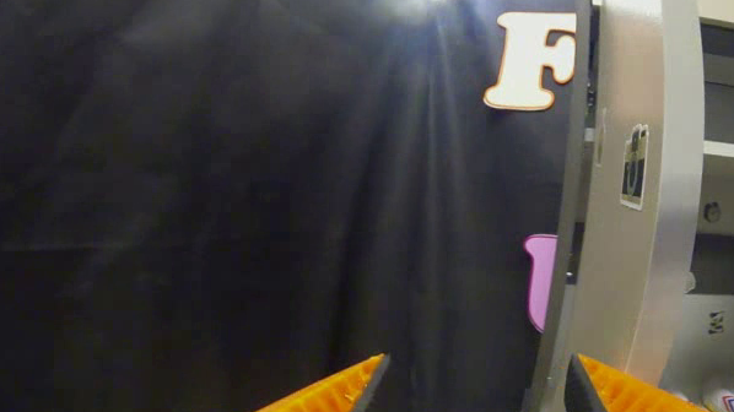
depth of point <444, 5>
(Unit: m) 0.963
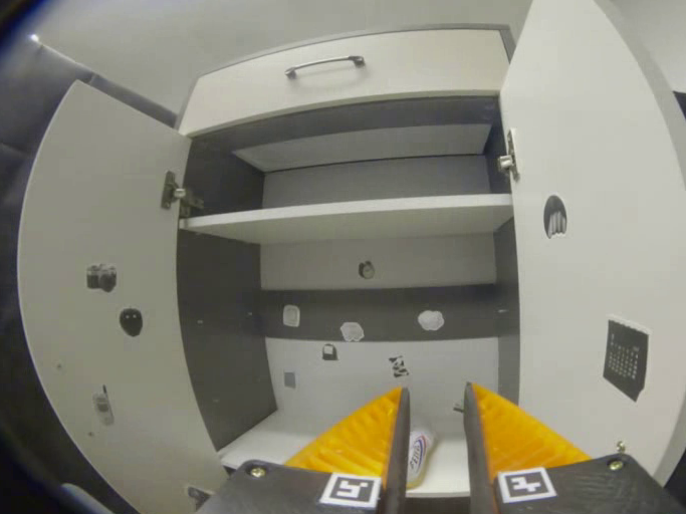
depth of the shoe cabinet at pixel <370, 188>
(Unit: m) 0.601
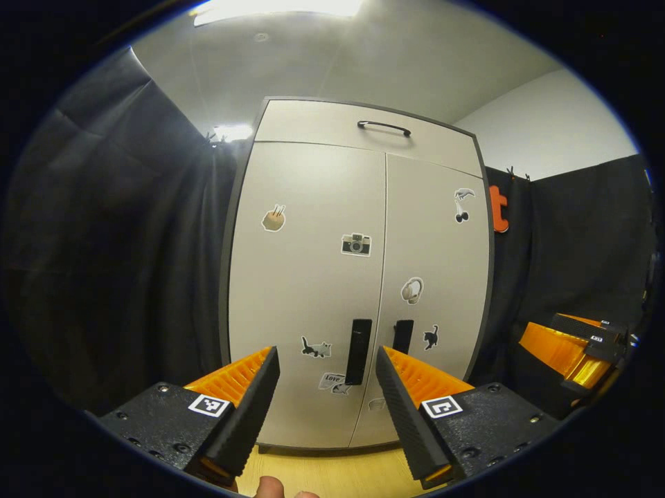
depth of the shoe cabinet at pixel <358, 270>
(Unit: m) 0.335
